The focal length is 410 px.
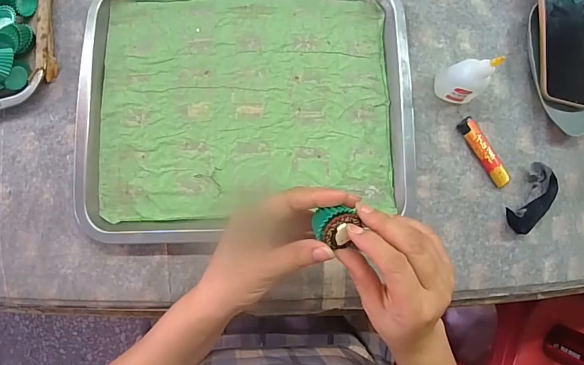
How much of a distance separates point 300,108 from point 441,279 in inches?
8.05

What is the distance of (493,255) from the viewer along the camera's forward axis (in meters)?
0.39

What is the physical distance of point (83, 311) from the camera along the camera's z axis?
1.203 feet

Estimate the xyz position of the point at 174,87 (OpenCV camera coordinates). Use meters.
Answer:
(-0.111, -0.093, 0.378)

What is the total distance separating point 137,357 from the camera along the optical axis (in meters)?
0.32

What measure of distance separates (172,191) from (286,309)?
0.16 meters

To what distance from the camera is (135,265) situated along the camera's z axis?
14.32 inches

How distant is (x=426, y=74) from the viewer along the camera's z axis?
0.40 metres

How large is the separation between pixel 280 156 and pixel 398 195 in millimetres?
116

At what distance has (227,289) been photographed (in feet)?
0.94

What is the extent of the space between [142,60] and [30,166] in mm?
157

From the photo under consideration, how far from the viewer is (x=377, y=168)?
38.5cm

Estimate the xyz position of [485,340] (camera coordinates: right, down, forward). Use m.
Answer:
(0.439, 0.341, 0.805)

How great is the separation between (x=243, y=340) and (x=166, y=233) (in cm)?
15.1

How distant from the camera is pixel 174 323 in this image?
0.995 feet

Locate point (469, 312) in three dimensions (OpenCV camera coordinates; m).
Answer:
(0.447, 0.313, 0.927)

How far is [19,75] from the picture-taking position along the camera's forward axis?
0.34 meters
